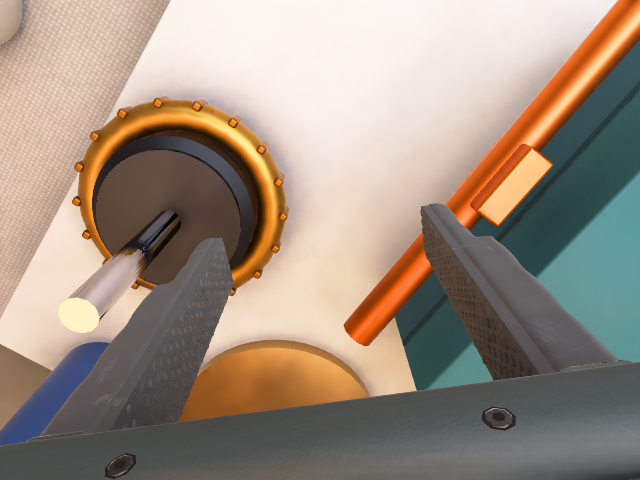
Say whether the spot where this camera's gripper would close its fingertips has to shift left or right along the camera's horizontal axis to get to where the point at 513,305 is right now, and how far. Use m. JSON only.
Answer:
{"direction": "right", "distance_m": 0.046}

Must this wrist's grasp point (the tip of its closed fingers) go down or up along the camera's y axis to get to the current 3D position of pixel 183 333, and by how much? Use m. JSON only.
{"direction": "down", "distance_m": 0.027}

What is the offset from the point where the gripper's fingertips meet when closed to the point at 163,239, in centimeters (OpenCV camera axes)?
(-8.9, -0.3, 4.7)

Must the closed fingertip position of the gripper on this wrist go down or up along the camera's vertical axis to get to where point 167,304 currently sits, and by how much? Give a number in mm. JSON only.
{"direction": "down", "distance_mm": 18}

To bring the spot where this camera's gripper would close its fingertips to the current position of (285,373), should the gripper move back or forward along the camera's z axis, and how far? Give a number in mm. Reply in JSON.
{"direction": "forward", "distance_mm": 176}

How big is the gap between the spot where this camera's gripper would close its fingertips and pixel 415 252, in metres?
0.07

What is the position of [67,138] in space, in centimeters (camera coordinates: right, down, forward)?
(-22.7, -9.1, 41.2)

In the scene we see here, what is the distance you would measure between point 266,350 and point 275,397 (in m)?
0.04

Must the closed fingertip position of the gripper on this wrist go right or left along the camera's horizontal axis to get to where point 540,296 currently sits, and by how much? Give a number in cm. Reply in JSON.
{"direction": "right", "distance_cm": 5.4}

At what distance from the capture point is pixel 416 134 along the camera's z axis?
0.33 metres

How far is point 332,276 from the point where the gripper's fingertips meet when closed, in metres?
0.17

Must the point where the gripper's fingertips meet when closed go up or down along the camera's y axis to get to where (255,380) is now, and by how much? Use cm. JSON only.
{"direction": "down", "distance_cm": 11.6}

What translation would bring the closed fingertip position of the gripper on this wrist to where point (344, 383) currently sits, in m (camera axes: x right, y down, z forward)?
(0.019, 0.121, 0.185)

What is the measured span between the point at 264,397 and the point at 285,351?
4.5 cm

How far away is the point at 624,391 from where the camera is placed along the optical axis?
0.07m

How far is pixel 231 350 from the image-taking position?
0.39 m

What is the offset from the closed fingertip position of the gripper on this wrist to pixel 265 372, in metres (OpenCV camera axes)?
(-0.048, 0.109, 0.176)

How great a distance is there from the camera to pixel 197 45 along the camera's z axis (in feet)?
1.02

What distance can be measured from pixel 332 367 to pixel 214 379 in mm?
101

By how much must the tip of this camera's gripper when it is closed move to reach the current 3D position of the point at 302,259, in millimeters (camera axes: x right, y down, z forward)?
(-16, 13, 159)
